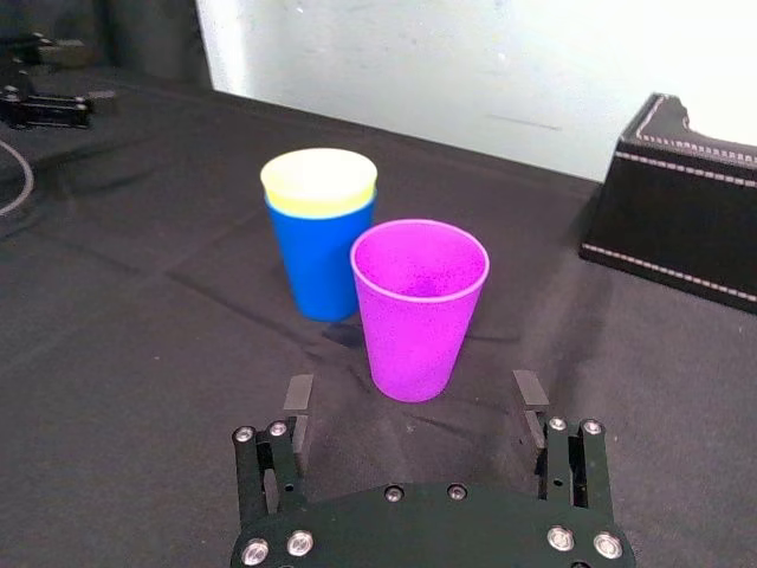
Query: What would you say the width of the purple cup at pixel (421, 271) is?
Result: 54 millimetres
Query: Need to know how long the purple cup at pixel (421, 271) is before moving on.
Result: 92 millimetres
